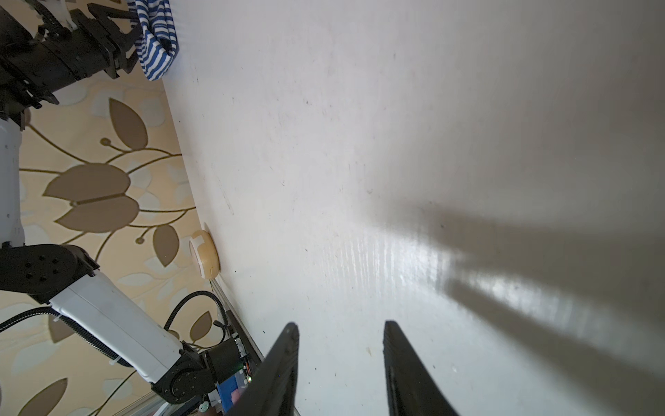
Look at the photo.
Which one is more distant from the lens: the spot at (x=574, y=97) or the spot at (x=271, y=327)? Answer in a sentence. The spot at (x=271, y=327), it's more distant.
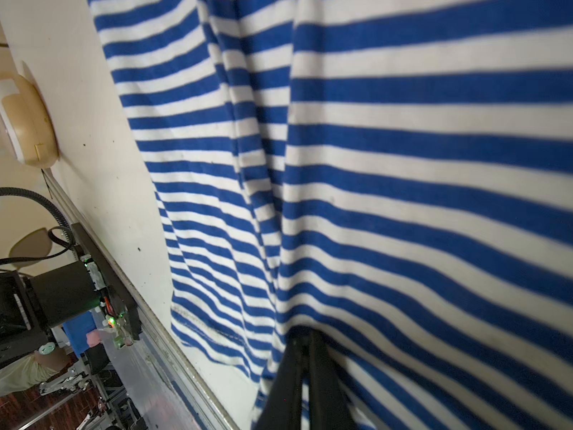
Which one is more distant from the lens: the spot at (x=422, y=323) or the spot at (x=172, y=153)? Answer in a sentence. The spot at (x=172, y=153), it's more distant.
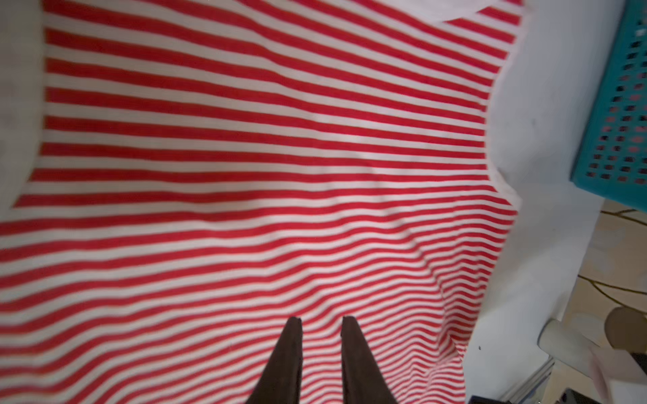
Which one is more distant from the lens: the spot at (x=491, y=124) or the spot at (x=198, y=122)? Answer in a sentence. The spot at (x=491, y=124), it's more distant.
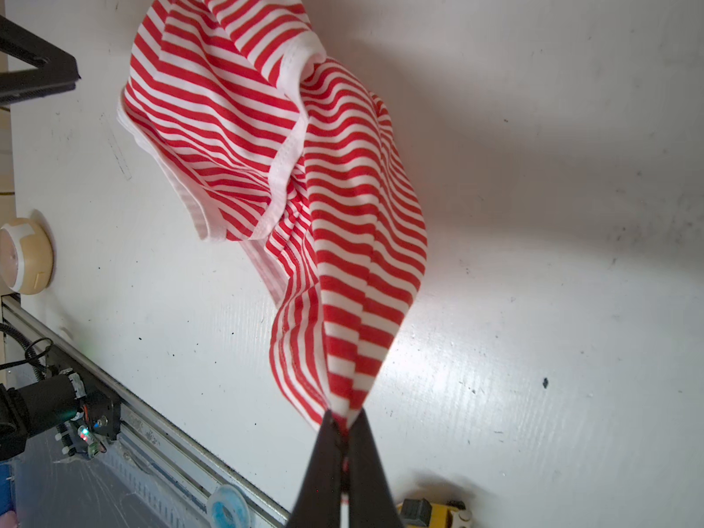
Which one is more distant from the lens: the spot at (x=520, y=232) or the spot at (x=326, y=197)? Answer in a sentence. The spot at (x=520, y=232), it's more distant.
